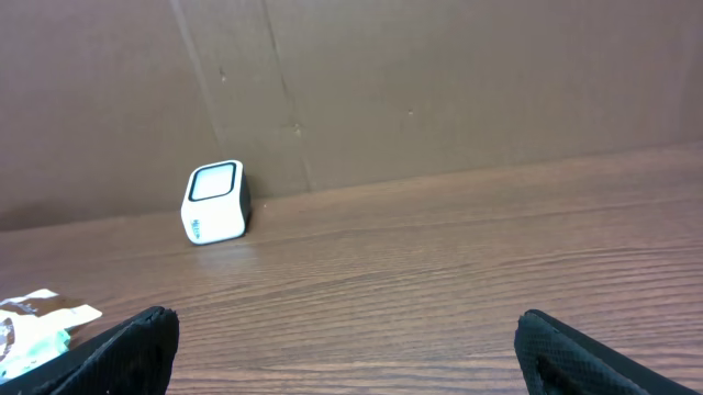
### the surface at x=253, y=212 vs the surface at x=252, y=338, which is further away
the surface at x=253, y=212

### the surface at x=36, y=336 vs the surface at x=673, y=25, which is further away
the surface at x=673, y=25

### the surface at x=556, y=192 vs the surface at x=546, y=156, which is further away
the surface at x=546, y=156

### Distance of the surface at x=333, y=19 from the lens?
53.4 centimeters

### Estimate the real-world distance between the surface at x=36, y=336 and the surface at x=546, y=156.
73.1 centimeters

